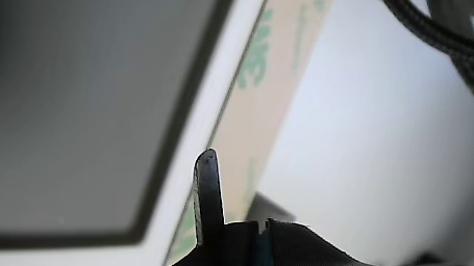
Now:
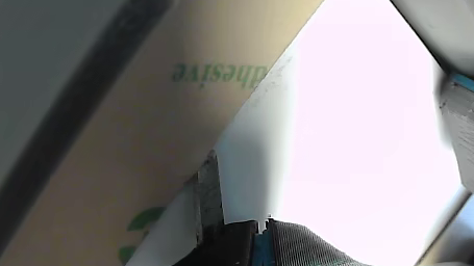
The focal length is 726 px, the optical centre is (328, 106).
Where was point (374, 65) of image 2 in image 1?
out of view
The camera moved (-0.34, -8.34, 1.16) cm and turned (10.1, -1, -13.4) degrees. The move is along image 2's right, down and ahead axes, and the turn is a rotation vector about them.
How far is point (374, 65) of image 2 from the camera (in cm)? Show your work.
Same point in image 1: out of view, so can't triangulate
Estimated depth ≈ 13.4 cm
